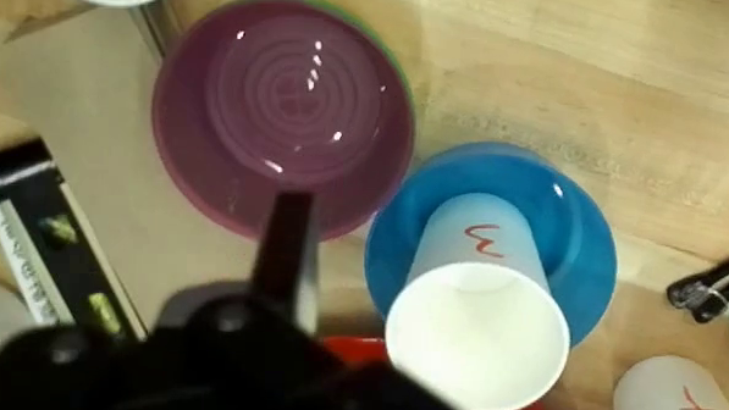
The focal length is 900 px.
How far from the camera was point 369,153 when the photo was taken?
45.0 cm

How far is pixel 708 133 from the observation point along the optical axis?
0.44 m

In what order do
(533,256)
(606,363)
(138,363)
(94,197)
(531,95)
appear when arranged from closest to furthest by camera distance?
(138,363), (533,256), (531,95), (94,197), (606,363)

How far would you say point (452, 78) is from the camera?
443 mm

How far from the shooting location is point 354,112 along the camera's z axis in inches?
17.61

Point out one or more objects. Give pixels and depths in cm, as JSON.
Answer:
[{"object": "blue bowl", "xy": [519, 175], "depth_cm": 44.0}]

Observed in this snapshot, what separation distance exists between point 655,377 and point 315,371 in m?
0.43

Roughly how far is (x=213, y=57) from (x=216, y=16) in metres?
0.03

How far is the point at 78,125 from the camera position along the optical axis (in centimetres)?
45.6

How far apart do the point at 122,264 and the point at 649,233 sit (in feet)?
0.93

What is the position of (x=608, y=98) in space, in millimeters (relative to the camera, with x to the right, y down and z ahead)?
(122, -53, 440)

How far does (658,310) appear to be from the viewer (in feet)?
1.62

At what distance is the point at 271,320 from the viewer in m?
0.12

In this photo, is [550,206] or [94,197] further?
[94,197]

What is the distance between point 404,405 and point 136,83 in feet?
1.25

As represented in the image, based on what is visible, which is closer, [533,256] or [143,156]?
[533,256]

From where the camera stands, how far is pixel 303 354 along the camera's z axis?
0.353 feet

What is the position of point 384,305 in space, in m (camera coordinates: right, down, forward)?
(0.011, 0.053, 0.484)
